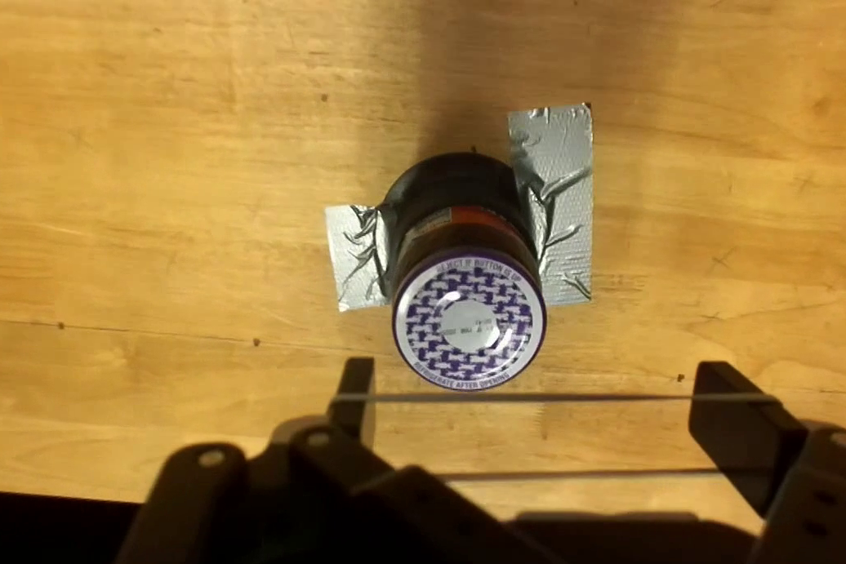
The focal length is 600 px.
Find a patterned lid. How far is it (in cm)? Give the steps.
Location: (469, 303)
Edges: (394, 320), (545, 320)
Span in pixels = 545 − 394 = 151 px
Real span ≈ 6.2 cm
Depth = focal length × real span ÷ span in pixels = 600 × 6.2 ÷ 151 = 24.6 cm
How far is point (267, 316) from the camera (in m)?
0.396
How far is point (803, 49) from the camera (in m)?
0.325
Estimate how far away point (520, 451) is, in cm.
43.4
